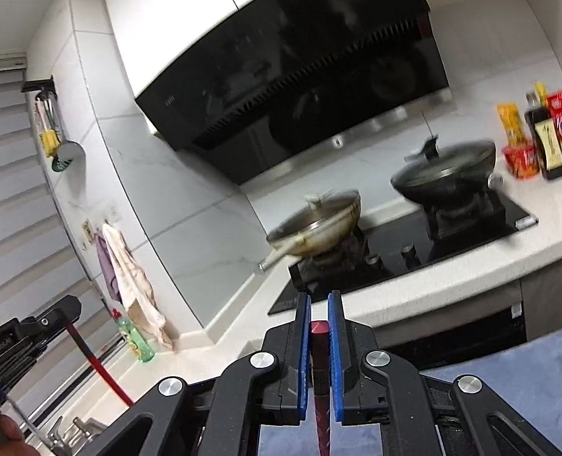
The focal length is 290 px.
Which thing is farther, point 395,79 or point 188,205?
point 188,205

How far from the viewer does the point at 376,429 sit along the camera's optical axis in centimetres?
36.5

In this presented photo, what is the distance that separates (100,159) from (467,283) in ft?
3.273

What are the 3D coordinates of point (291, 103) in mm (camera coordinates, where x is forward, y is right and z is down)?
(911, 27, -407)

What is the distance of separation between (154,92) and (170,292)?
0.616 metres

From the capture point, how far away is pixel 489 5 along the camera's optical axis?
65.3 centimetres

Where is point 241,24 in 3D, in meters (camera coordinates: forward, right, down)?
(0.649, -0.125, -0.538)

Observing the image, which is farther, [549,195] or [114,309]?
[114,309]

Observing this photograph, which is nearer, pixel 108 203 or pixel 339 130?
pixel 108 203

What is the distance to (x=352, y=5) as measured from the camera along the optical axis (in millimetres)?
573

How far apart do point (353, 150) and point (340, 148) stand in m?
0.050

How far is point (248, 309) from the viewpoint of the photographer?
0.947 meters

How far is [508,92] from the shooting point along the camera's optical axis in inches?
29.75

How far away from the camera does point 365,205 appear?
1112 mm

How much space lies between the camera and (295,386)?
0.071 m

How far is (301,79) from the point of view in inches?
32.17

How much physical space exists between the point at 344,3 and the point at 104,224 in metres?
0.923

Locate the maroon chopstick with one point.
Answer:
(323,424)
